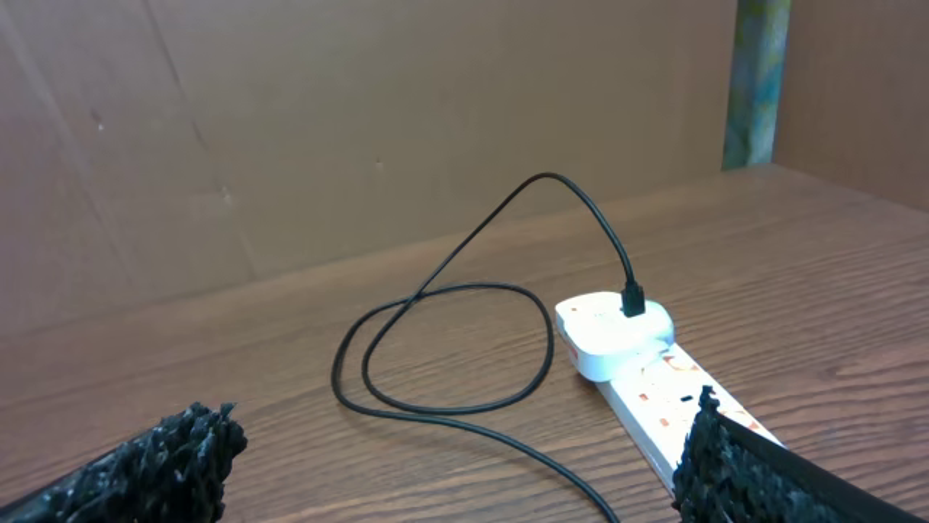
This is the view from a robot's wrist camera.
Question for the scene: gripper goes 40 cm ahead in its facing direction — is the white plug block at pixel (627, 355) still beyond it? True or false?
False.

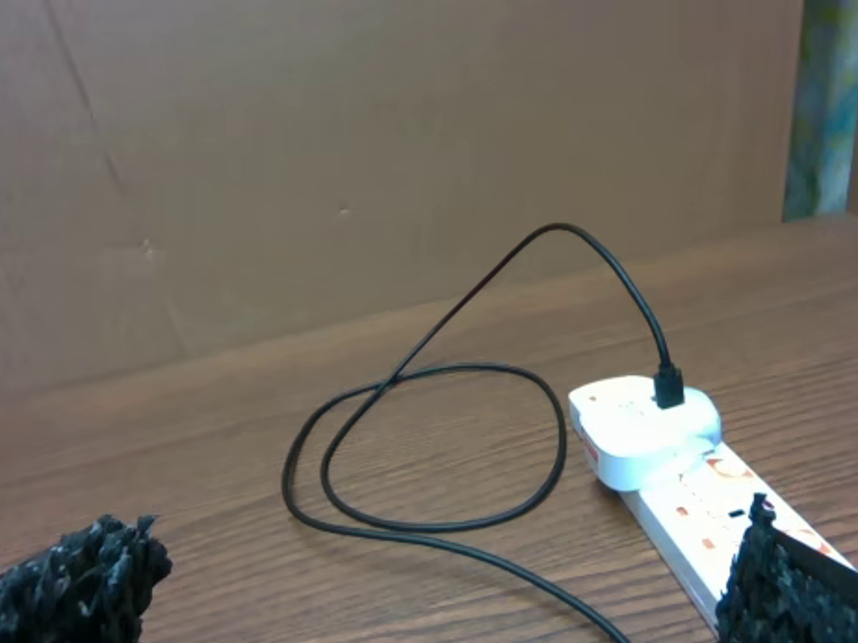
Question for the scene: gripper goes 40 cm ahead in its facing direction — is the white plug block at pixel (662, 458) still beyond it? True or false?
False.

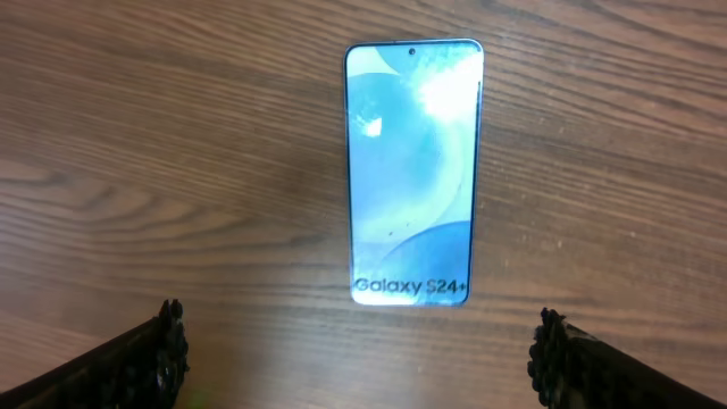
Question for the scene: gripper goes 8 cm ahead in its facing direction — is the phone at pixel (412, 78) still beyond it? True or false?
True.

